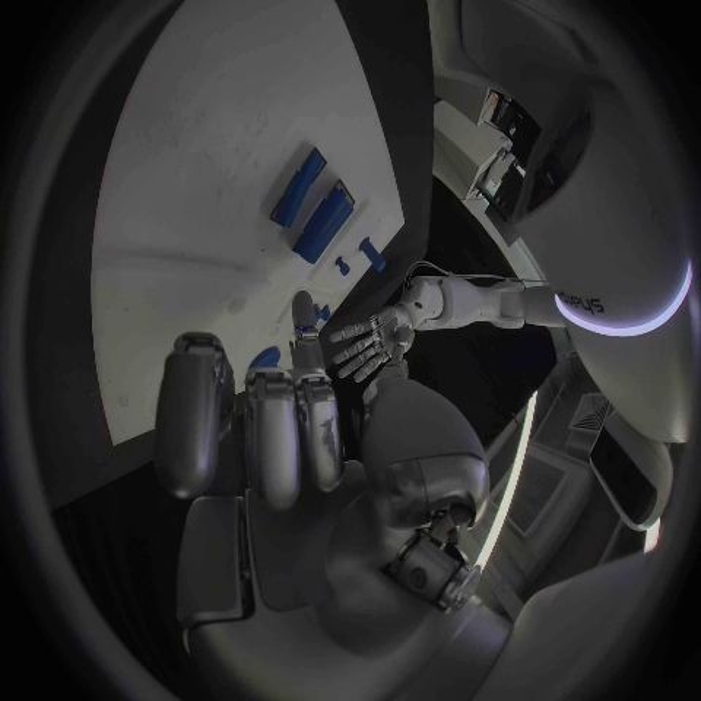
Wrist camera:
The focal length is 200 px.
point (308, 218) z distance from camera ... 178 mm
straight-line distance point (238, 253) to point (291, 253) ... 66 mm
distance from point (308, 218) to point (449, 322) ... 404 mm
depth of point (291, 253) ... 208 mm
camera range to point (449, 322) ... 449 mm
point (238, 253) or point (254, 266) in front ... point (238, 253)
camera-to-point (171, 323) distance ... 133 mm
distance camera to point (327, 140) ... 136 mm
